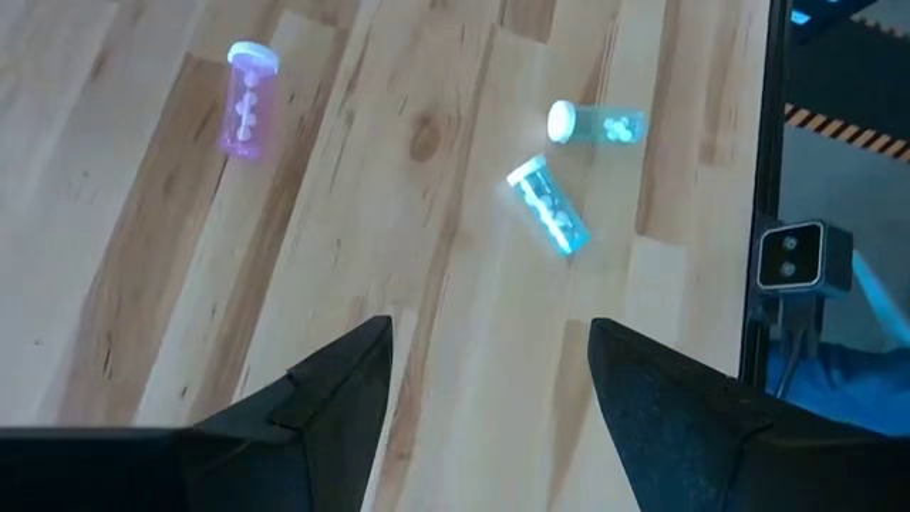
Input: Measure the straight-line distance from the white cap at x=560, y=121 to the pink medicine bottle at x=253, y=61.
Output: 19.3 centimeters.
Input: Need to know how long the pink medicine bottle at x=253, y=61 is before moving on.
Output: 6.6 centimeters.
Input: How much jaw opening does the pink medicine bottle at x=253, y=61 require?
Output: 2.5 centimeters.
